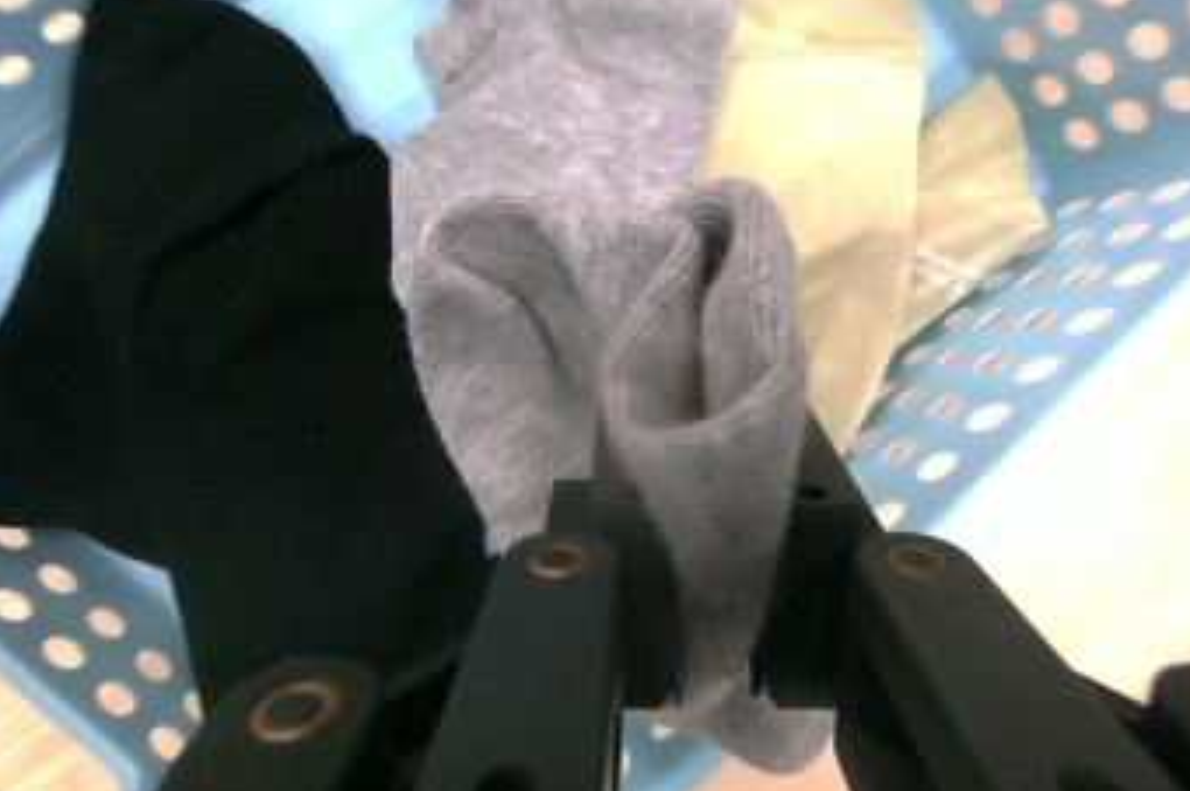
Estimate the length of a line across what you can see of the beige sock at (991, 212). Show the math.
Physical size ≈ 3.5 cm
Edge pixels: (917, 204), (1046, 218)
Size in pixels = sqrt((1046 - 917)^2 + (218 - 204)^2) = 130 px
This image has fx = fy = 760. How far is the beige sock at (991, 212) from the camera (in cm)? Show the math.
Distance from the camera = focal length * physical size / size in pixels = 760 * 3.5 / 130 = 20.5 cm
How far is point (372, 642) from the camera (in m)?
0.198
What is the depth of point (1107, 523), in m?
0.241
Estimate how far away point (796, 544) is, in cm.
8.2
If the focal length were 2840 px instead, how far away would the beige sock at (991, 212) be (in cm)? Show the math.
Distance from the camera = focal length * physical size / size in pixels = 2840 * 3.5 / 130 = 76.5 cm
